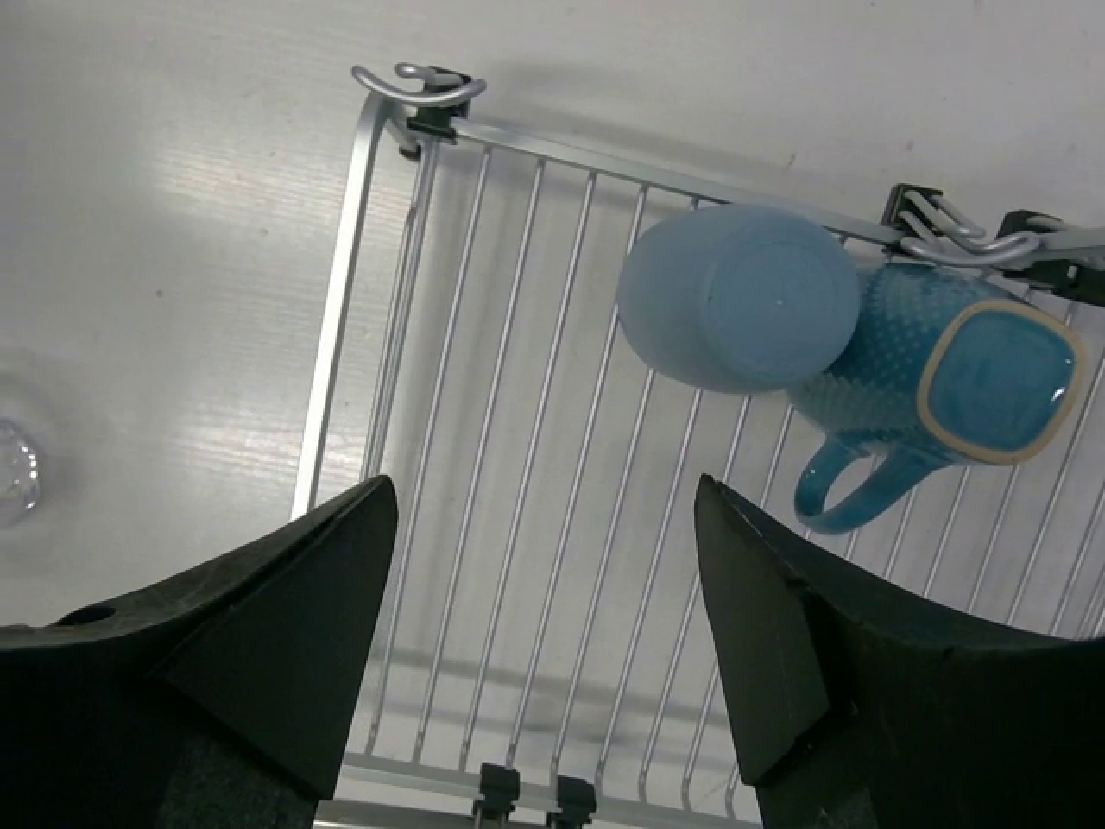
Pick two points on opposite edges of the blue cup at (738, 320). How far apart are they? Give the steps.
Real span ~ 6.1 cm
Edge pixels: (738, 206), (738, 392)
Apparent span = 392 - 206 = 186 px
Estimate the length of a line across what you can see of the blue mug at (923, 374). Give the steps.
Real span ~ 9.7 cm
Edge pixels: (812, 420), (1056, 321)
Apparent span = sqrt((1056 - 812)**2 + (420 - 321)**2) = 263 px
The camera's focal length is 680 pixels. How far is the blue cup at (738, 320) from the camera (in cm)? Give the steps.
Depth = focal length * real span / apparent span = 680 * 6.1 / 186 = 22.3 cm
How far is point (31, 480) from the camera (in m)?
0.363
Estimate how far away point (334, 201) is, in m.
0.343
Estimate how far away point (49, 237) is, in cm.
34.2
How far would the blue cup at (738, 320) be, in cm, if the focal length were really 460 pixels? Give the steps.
Depth = focal length * real span / apparent span = 460 * 6.1 / 186 = 15.1 cm
